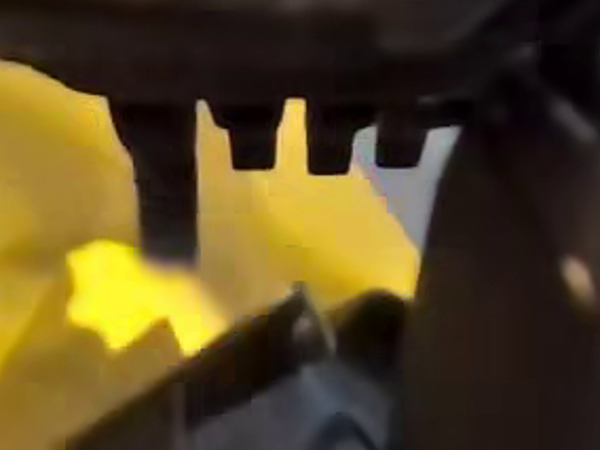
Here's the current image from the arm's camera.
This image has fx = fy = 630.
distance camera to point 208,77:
6.7 centimeters
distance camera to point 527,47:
5.6 centimeters
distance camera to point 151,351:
16.6 centimeters
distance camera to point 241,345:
11.2 centimeters
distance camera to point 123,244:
17.7 centimeters
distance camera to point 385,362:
12.7 centimeters
